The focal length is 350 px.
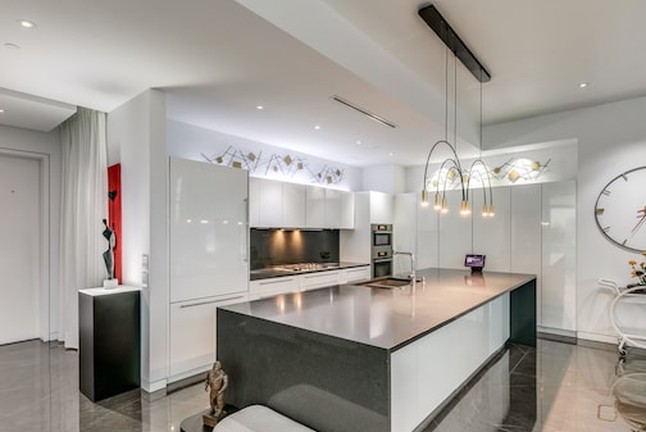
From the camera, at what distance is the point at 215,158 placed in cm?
436

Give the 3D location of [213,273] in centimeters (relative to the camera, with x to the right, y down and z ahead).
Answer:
(-111, 59, 345)

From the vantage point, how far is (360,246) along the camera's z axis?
5.82 m

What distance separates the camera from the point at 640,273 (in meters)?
4.08

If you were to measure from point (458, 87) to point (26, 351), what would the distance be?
19.6 feet

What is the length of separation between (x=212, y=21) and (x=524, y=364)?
4.23 meters

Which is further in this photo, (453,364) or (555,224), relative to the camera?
(555,224)

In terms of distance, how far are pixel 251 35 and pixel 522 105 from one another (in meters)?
3.83

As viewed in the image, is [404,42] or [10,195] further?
[10,195]

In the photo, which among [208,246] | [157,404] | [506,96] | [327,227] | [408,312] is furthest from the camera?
[327,227]

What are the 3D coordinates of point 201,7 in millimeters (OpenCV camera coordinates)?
(-677, -1158, 1972)

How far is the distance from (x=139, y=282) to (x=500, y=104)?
467 centimetres

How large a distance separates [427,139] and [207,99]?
2807 millimetres

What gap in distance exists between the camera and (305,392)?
5.98ft

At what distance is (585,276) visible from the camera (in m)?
4.54

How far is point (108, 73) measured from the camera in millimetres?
2791

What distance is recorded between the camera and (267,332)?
201cm

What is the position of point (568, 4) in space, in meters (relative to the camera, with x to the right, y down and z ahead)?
(1.78, -1.53, 2.62)

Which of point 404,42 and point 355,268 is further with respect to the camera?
point 355,268

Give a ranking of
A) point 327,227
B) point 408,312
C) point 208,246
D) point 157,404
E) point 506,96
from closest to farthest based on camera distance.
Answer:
point 408,312 → point 157,404 → point 208,246 → point 506,96 → point 327,227

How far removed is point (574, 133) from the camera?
4.72 metres

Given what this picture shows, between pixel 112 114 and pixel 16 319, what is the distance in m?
3.12

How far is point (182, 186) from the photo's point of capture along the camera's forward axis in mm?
3224
